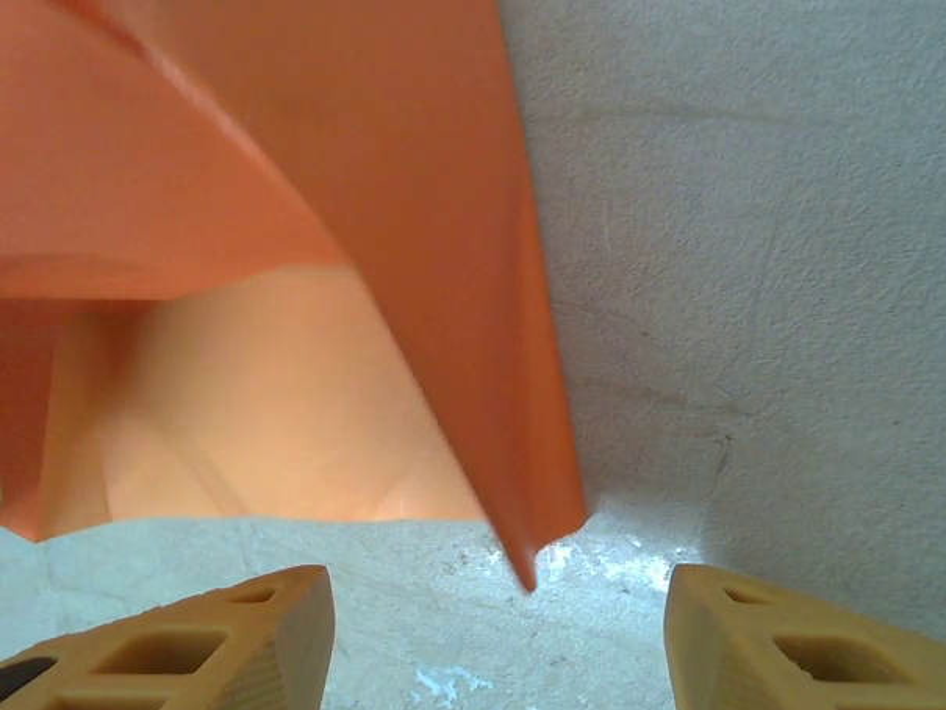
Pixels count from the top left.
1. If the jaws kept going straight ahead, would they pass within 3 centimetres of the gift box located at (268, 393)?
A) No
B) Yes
A
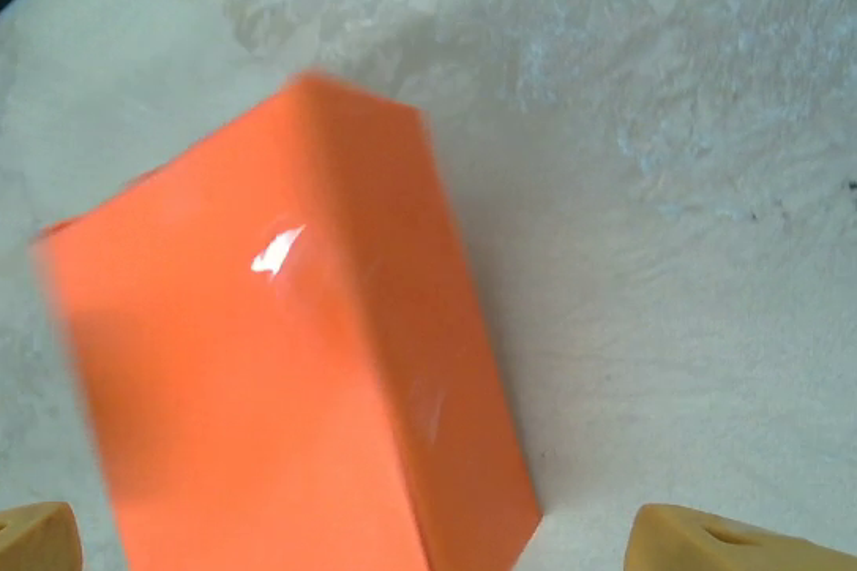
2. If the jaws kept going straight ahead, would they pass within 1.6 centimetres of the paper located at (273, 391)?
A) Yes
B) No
B
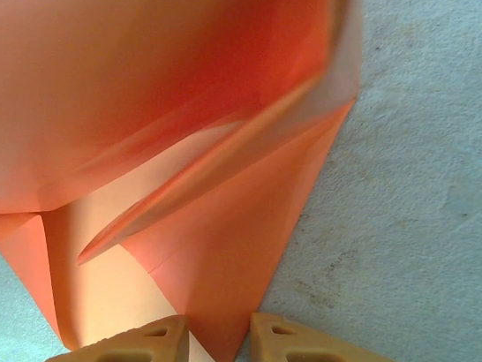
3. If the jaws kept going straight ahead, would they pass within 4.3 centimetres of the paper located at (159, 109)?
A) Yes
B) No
B
